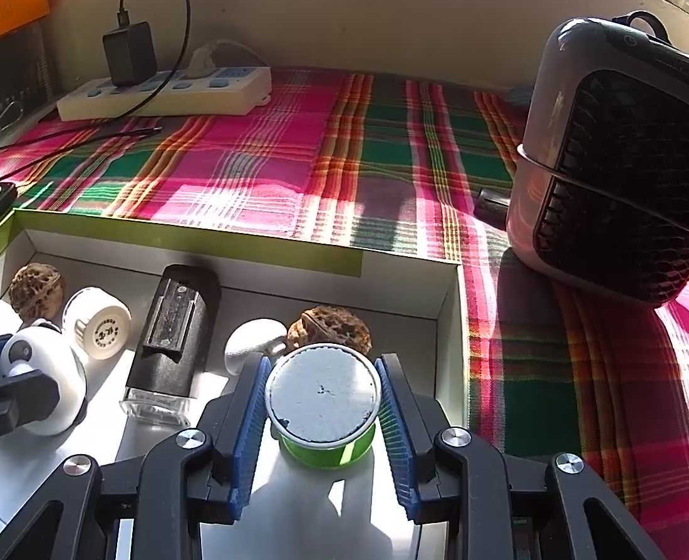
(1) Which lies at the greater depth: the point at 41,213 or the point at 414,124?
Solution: the point at 414,124
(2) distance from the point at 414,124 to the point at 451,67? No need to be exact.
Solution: 146 mm
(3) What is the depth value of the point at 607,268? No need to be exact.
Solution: 157 mm
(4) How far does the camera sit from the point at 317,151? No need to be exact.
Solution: 269 mm
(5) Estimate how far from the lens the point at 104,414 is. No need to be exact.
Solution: 126 mm
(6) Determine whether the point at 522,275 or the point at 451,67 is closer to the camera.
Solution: the point at 522,275
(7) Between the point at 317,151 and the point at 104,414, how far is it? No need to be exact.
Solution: 219 mm
